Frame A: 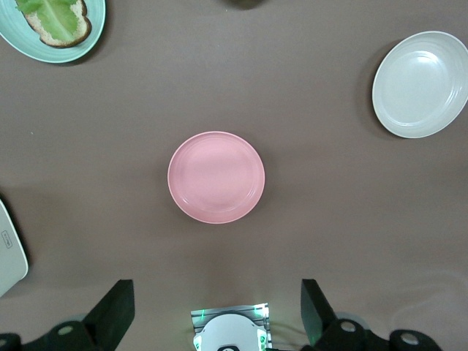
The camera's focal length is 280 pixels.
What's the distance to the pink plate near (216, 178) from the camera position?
About 23.7 inches
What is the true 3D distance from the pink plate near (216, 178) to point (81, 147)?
About 11.0 inches
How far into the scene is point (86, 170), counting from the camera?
About 23.0 inches
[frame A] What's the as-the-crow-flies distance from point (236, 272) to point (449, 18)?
About 26.6 inches
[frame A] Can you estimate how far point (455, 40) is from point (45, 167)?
About 32.8 inches
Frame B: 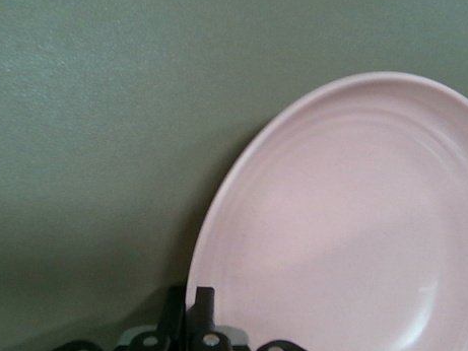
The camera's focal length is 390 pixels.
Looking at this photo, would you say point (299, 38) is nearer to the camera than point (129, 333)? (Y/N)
N
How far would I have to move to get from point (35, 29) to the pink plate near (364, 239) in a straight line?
About 6.7 inches
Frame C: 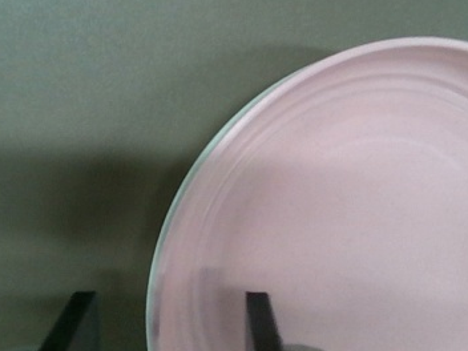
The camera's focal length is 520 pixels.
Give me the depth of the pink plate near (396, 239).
About 9.1 inches
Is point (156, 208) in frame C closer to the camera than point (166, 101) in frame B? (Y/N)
N
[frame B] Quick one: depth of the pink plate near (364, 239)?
About 7.7 inches
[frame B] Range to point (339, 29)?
About 7.9 inches
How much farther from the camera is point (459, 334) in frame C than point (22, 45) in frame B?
4.3 inches
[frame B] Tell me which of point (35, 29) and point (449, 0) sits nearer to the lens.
Point (35, 29)
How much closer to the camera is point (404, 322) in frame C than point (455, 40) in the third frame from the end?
11.0 inches
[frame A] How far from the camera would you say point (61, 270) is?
About 25.7 inches
